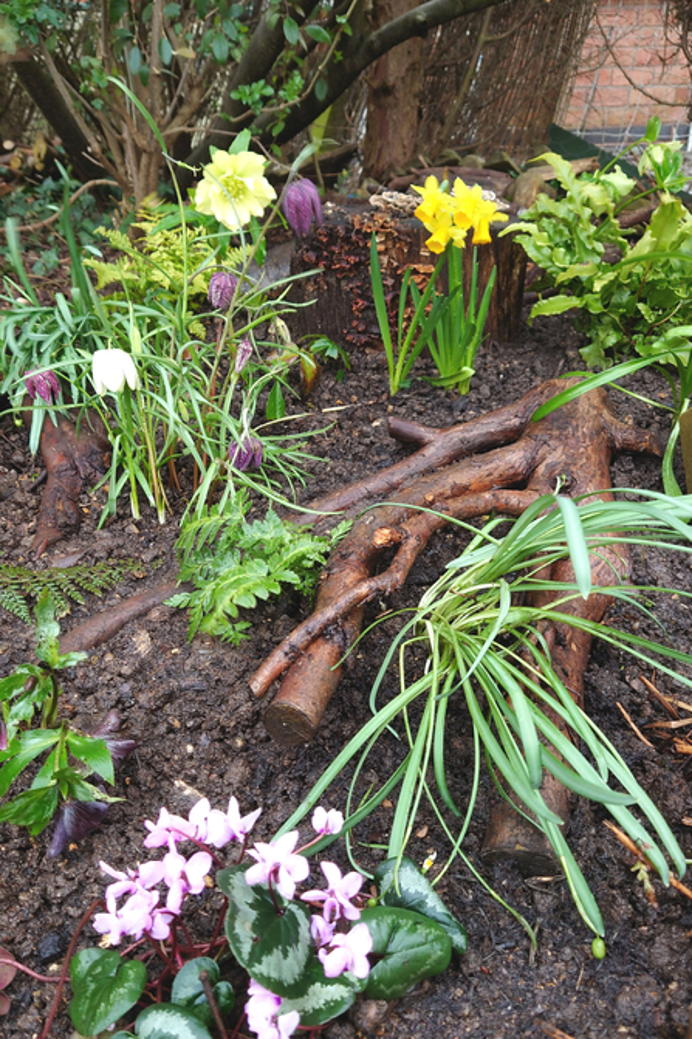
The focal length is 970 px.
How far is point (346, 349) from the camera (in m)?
1.254
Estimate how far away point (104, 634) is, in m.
0.896
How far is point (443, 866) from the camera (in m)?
0.758
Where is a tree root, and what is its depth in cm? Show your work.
Position in the image: (409, 528)
Edge pixels: (298, 742), (585, 394)
Span in the image = sqrt((585 - 298)**2 + (742 - 394)**2) = 451 px
Real span ~ 43.2 cm
Distance from the camera = focal length * real span / span in the image = 970 * 43.2 / 451 = 92.9 cm
